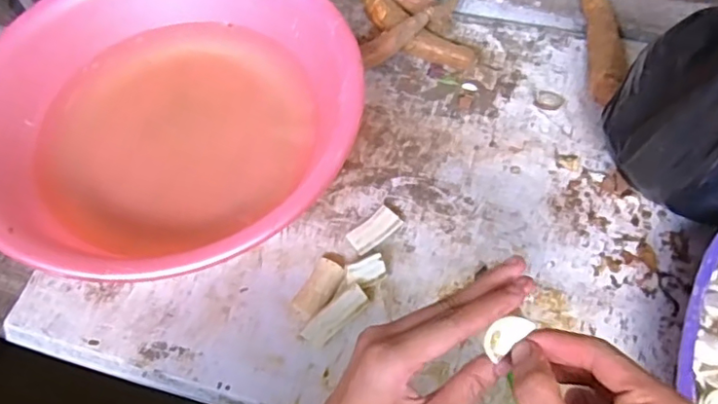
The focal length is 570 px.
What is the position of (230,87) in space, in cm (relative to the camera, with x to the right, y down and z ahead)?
(-15.8, -14.1, 69.4)

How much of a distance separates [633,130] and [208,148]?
0.458 metres

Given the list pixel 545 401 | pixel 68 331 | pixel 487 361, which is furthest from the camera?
pixel 68 331

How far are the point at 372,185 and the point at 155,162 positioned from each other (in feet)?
0.829

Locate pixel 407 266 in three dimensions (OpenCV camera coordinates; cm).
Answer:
(5.1, 6.7, 60.7)

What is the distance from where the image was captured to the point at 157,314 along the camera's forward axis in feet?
1.919

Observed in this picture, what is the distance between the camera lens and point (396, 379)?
30.5cm

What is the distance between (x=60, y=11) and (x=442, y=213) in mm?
500

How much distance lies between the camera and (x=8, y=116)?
621 millimetres

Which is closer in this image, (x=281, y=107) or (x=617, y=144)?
(x=617, y=144)

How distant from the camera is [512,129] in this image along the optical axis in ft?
2.248

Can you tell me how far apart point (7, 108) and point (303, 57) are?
0.336 metres

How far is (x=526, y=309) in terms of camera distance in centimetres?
57.6

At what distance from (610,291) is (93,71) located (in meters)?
0.635

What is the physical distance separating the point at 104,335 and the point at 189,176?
0.191m

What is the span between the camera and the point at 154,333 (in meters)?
0.576

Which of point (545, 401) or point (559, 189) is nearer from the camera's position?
point (545, 401)

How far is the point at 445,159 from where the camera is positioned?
0.668m

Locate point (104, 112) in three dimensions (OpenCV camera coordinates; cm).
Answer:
(-30.2, -10.7, 67.0)

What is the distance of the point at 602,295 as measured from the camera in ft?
1.921

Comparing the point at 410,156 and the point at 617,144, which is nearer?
the point at 617,144

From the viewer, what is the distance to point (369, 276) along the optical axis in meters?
0.582

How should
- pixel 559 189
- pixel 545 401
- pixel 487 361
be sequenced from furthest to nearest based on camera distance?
pixel 559 189
pixel 487 361
pixel 545 401
